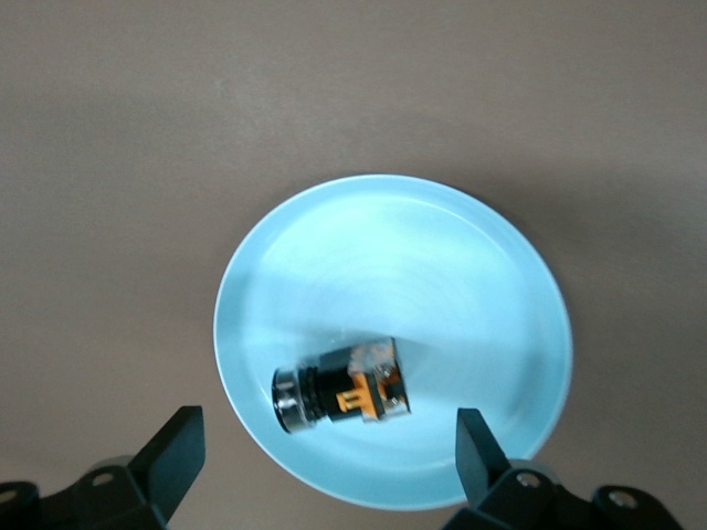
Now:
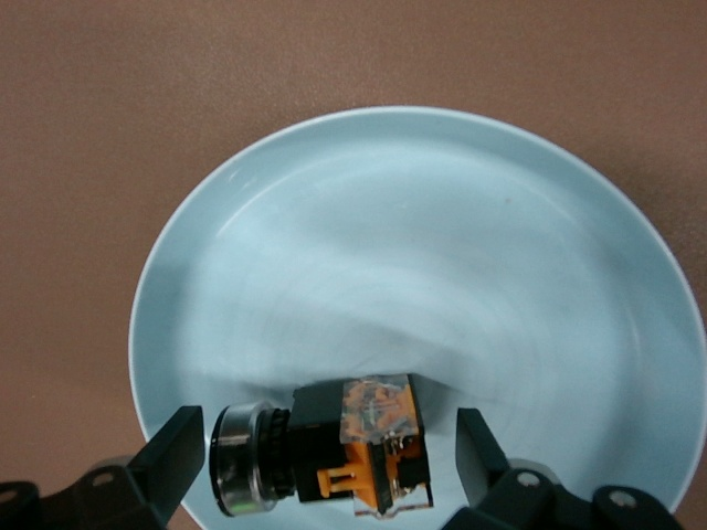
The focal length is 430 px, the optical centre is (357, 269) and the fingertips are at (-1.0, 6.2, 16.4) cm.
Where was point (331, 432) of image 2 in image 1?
[343, 371]
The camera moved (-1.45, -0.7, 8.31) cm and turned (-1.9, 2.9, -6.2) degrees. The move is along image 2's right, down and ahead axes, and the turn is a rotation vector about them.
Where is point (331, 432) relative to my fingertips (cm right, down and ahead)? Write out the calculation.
Match in image 1: (343, 371)
Lens distortion: small
Without the rotation = (343, 371) rotated by (1.9, -2.9, 6.2) degrees = (311, 353)
Disparity in y = 353 − 432 = -79 px
Pixels from centre = 353 − 269 = 84 px
Depth = (focal length × move down − pixels from centre × move ahead) / disparity = (430 × (-0.7) − 84 × 8.31) / (-79) = (-301 − 698.04) / (-79) = -999.04 / (-79) = 12.6 cm
Right of the camera = (x − centre x) × depth / focal length = (331 − 357) × 12.6 / 430 = -0.8 cm
Down from the camera = (y − centre y) × depth / focal length = (432 − 269) × 12.6 / 430 = 4.8 cm
Offset = (right, down, depth) − fingertips = (-0.8, 4.8, 12.6) − (-1.0, 6.2, 16.4) = (0.2, -1.4, -3.8) cm
Between the fingers? maybe
